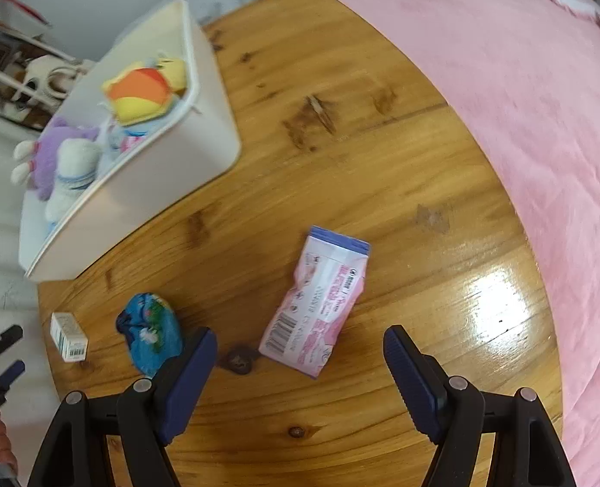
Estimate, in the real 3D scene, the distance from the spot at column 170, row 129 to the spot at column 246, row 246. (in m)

0.098

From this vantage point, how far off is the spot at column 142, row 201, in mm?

184

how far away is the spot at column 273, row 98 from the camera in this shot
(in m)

0.210

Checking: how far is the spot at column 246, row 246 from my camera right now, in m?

0.191

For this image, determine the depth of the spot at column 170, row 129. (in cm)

13.0

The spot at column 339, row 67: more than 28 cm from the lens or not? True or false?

False

